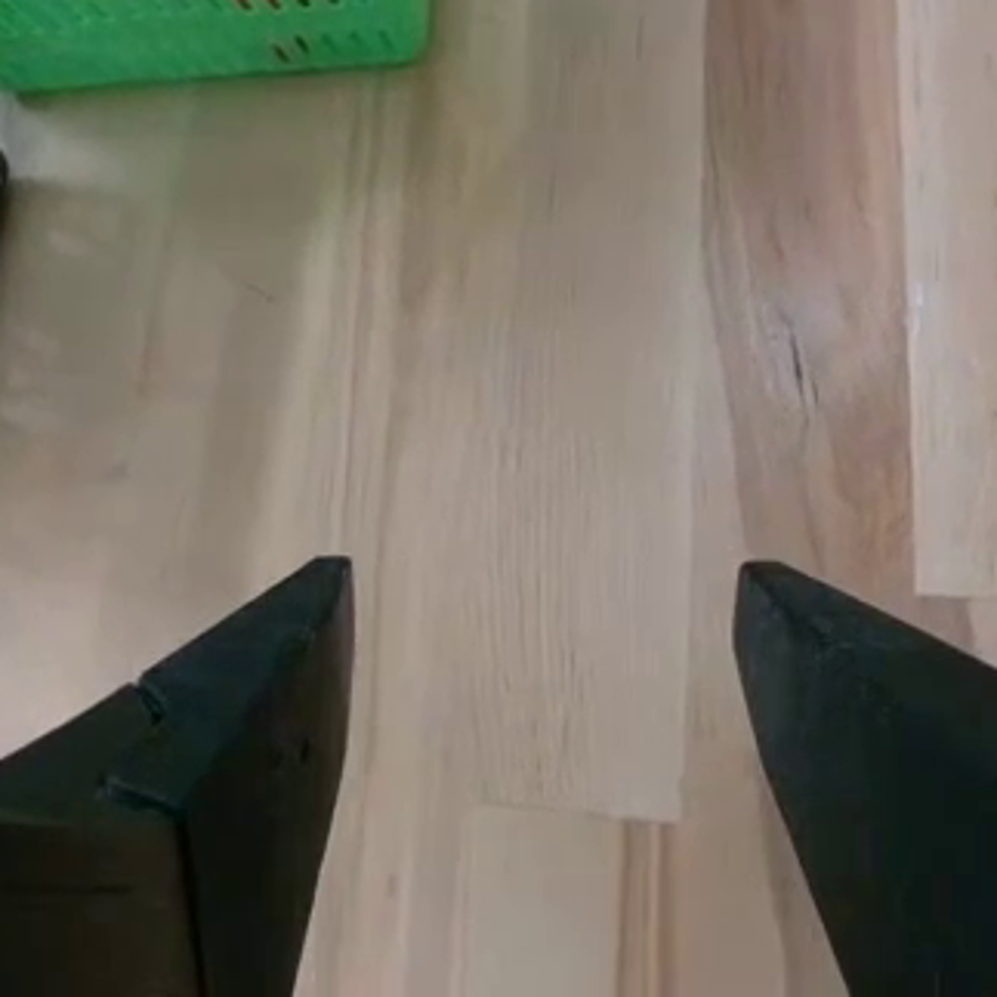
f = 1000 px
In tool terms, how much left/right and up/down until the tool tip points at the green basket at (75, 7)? 0.104 metres left / 0.074 metres up
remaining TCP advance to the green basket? 0.159 metres
